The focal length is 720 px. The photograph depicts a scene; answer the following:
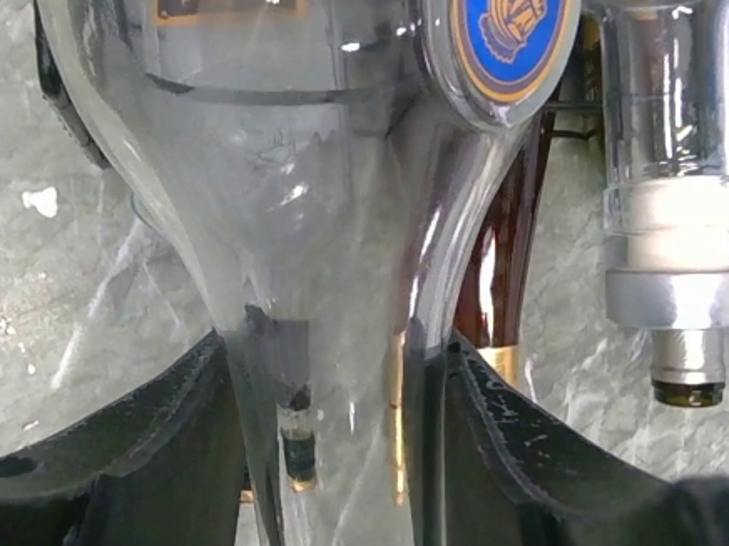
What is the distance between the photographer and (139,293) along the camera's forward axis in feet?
0.912

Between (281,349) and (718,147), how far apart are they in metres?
0.109

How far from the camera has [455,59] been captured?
116 mm

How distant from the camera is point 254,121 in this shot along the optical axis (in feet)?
0.392

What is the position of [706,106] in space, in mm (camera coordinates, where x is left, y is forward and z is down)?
(-78, 161, -38)

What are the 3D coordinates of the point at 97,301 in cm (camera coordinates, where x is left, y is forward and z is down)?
(10.0, 27.4, 1.1)

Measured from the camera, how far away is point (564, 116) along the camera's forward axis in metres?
0.318

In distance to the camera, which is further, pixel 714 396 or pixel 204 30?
pixel 714 396

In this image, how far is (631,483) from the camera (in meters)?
0.072

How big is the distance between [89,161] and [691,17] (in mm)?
210

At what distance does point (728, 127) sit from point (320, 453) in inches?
4.56

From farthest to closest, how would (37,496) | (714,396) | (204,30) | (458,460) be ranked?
(714,396) > (204,30) > (458,460) > (37,496)

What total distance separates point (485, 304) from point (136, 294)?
0.435ft

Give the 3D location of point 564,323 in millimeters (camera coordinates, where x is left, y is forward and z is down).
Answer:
(-94, 337, 23)

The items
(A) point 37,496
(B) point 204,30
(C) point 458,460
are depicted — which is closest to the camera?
(A) point 37,496

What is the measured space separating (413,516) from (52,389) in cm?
18.6

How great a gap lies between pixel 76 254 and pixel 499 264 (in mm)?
157

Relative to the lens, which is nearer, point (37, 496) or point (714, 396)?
point (37, 496)

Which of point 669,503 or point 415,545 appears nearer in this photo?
point 669,503

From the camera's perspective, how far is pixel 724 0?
0.153m

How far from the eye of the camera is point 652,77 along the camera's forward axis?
0.162 m

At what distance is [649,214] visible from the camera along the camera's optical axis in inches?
6.58

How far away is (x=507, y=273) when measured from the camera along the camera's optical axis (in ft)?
0.871
